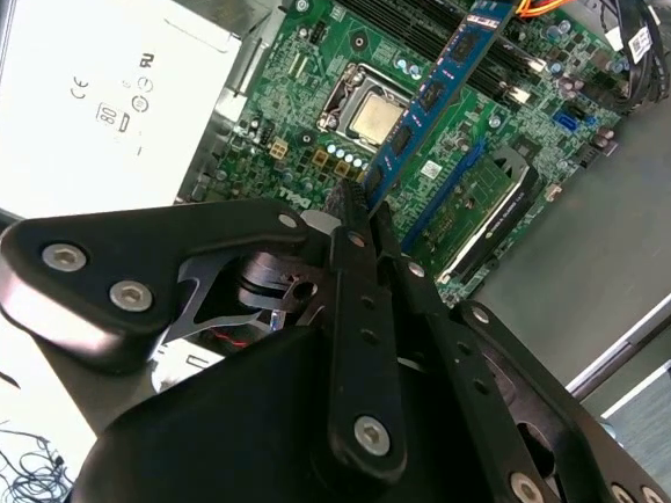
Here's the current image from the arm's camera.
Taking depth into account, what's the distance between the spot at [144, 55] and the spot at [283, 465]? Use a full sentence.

The estimated distance from the spot at [283, 465] to the spot at [144, 55] is 16.0 cm.

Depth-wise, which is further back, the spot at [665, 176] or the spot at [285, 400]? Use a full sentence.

As for the spot at [665, 176] and the spot at [285, 400], the farther away is the spot at [665, 176].

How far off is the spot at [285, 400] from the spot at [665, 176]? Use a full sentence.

Taking depth into account, the spot at [665, 176] and the spot at [285, 400] are 30.8 cm apart.

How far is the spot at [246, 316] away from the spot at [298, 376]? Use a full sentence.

The estimated distance from the spot at [298, 376] to the spot at [246, 316] is 3.7 cm.

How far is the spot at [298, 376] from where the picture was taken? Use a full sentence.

Relative to the camera, the spot at [298, 376] sits at a depth of 8.0 cm.

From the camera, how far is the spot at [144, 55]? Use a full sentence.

The spot at [144, 55] lies at roughly 16.8 cm from the camera.

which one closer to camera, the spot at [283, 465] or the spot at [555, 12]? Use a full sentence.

Between the spot at [555, 12] and the spot at [283, 465], the nearer to the camera turns out to be the spot at [283, 465].

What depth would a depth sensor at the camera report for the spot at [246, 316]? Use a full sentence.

The distance from the camera to the spot at [246, 316] is 11.3 cm.

